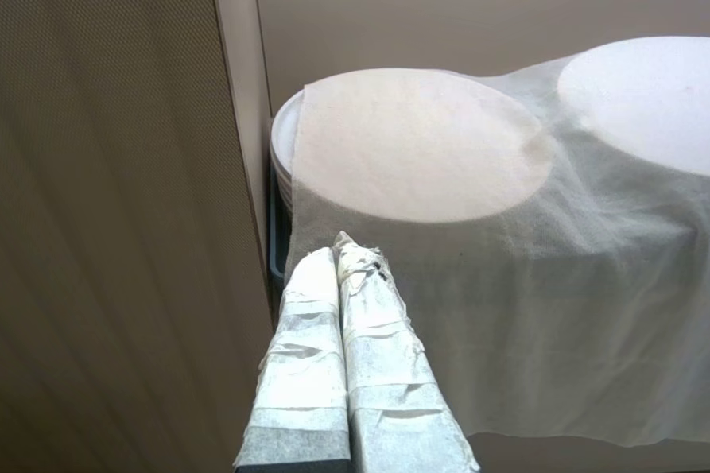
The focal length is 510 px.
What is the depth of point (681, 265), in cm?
39.2
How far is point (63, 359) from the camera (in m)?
0.42
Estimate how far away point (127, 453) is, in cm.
53.6
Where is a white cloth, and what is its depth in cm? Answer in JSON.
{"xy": [601, 299], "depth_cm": 40.2}
